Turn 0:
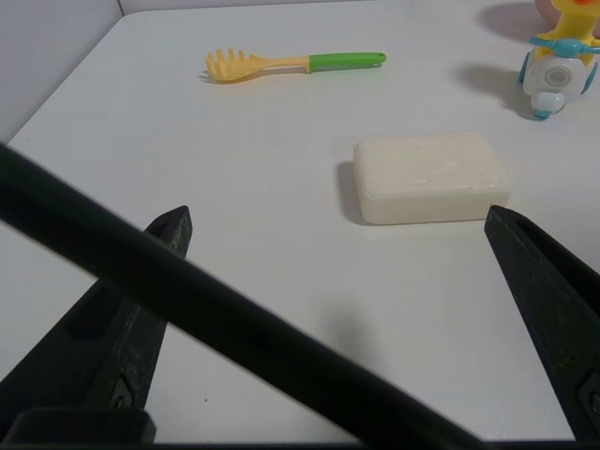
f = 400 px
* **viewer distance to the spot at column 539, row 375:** 0.172 metres
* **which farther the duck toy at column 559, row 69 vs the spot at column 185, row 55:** the spot at column 185, row 55
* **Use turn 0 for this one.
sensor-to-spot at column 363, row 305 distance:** 0.203 metres
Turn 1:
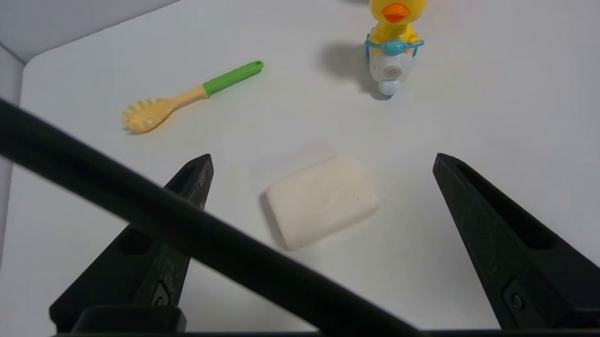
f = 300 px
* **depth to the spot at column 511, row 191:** 0.258 metres
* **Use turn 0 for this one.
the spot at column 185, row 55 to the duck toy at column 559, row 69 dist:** 0.360 metres
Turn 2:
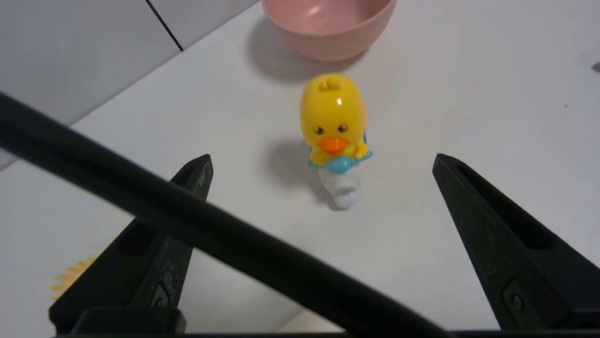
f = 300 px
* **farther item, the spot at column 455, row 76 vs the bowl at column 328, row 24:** the bowl at column 328, row 24
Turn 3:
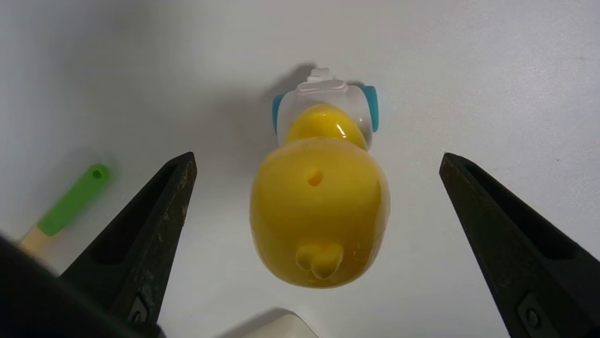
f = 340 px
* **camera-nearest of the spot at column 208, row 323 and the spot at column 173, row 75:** the spot at column 173, row 75
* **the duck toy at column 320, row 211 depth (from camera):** 0.092 metres
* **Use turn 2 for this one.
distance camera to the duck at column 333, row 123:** 0.208 metres
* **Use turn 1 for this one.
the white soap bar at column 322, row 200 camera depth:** 0.252 metres
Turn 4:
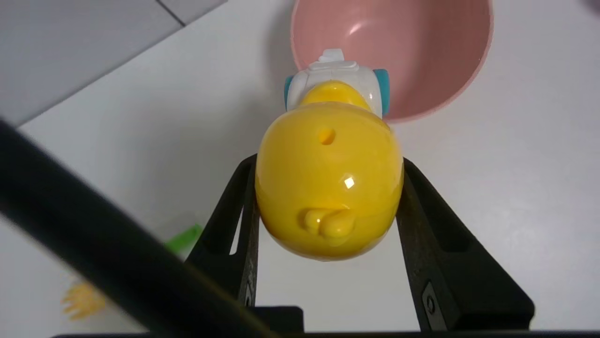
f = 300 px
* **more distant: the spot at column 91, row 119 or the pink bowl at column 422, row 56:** the spot at column 91, row 119
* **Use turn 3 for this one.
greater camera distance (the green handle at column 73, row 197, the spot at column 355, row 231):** the green handle at column 73, row 197
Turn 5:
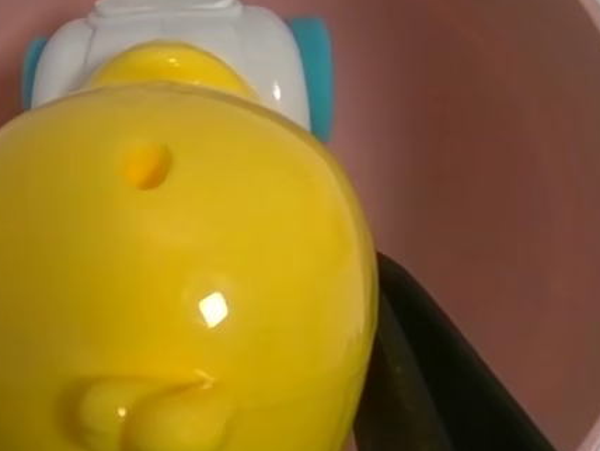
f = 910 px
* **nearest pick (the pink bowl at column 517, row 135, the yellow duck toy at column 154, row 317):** the yellow duck toy
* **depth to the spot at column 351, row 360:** 0.105 metres
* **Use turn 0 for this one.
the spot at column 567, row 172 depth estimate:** 0.269 metres
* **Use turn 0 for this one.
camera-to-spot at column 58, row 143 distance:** 0.327 metres
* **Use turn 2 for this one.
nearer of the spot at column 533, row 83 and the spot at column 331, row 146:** the spot at column 331, row 146
